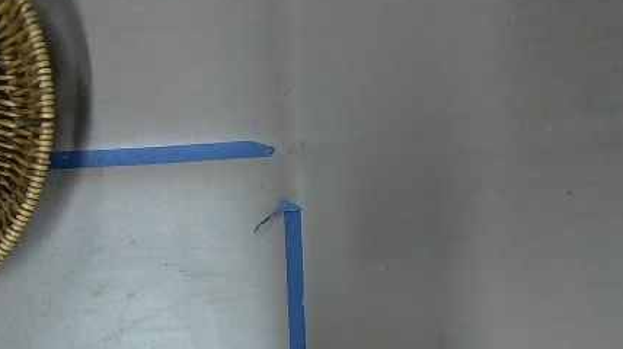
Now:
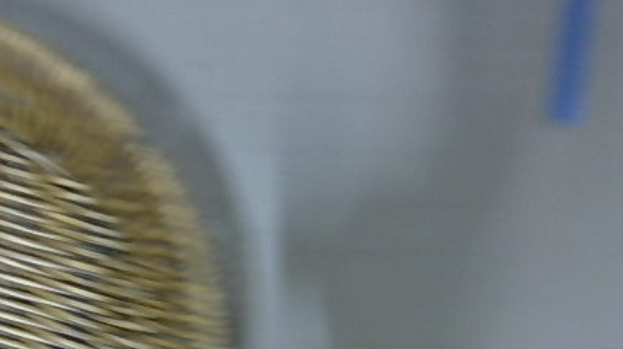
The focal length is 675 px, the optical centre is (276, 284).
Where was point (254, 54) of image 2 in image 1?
out of view
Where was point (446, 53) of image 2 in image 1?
out of view
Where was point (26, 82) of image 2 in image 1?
out of view
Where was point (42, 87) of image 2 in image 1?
out of view
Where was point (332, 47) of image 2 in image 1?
out of view
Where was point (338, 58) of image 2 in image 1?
out of view
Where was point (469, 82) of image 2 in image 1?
out of view
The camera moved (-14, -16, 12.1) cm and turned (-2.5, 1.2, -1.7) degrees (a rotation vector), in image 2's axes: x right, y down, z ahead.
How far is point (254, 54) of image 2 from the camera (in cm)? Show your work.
Same point in image 1: out of view, so can't triangulate
Depth ≈ 23.8 cm
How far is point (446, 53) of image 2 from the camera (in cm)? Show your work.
Same point in image 1: out of view, so can't triangulate
Depth ≈ 23.7 cm
